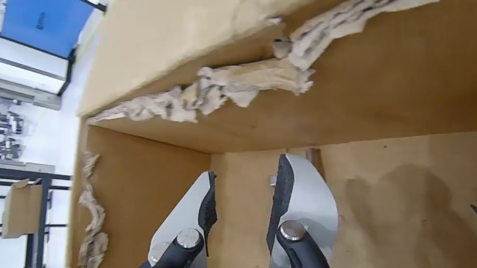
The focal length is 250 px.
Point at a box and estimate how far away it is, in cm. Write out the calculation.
Location: (21, 213)
Edge pixels: (19, 237), (24, 180)
Apparent size = sqrt((24 - 19)^2 + (237 - 180)^2) = 57 px
Actual size ≈ 22.5 cm
Distance from the camera = focal length * actual size / apparent size = 250 * 22.5 / 57 = 98.7 cm
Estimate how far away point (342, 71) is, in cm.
10.6
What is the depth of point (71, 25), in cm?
341.8
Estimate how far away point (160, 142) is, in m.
0.267
